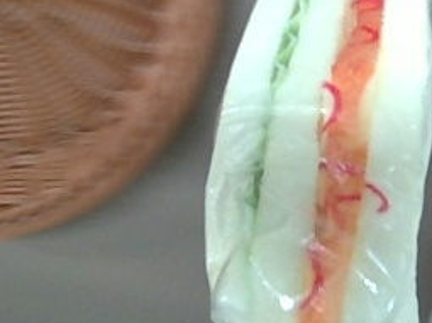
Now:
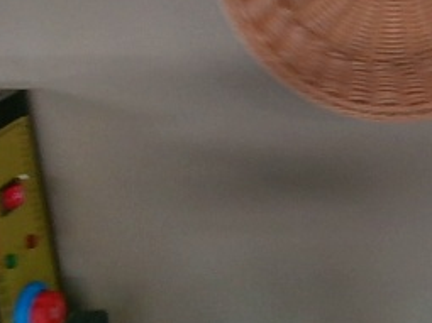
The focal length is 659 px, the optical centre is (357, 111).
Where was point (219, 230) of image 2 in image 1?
out of view
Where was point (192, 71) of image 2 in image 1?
out of view
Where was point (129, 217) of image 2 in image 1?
out of view
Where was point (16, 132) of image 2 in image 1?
out of view
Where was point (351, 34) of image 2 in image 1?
out of view
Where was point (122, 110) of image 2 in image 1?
out of view
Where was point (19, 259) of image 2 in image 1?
out of view
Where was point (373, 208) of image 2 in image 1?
out of view
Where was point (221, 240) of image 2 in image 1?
out of view
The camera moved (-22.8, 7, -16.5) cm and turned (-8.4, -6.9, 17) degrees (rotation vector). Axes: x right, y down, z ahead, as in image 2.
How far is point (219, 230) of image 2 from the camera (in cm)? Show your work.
Match in image 1: out of view, so can't triangulate
Depth ≈ 65.5 cm
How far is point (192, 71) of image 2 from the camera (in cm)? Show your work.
Match in image 1: out of view, so can't triangulate
Depth ≈ 60.7 cm
